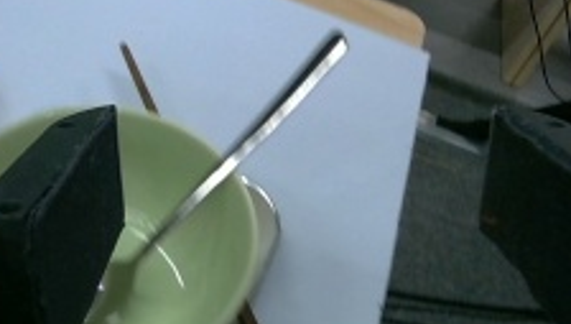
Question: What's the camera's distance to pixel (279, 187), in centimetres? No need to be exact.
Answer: Its depth is about 32 cm.

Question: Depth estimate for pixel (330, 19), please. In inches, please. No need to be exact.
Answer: It's 18 in away.

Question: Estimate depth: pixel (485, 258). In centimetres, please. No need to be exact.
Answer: It's 116 cm away.

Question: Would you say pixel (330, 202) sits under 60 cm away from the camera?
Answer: yes

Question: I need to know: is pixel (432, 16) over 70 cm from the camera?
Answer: yes

